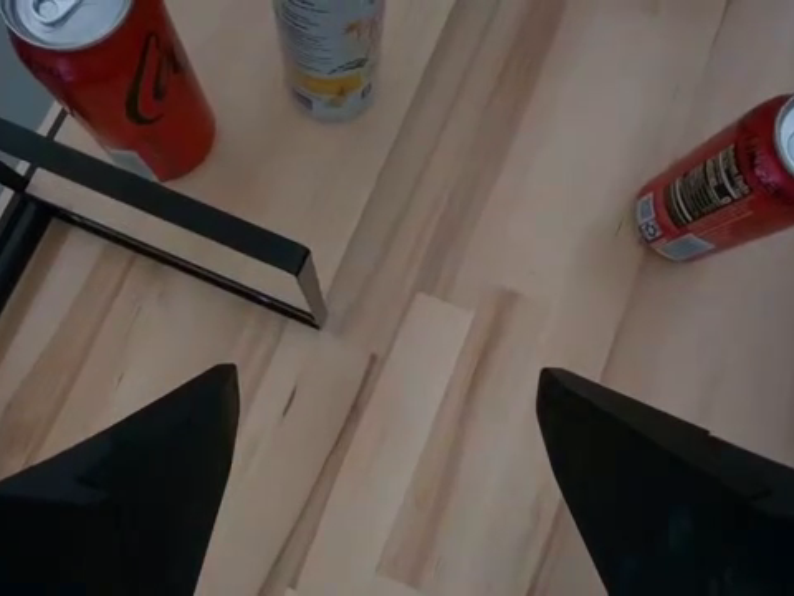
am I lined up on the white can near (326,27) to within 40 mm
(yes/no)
no
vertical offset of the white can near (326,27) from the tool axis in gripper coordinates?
3.6 in up
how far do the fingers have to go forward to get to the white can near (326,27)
7.1 in
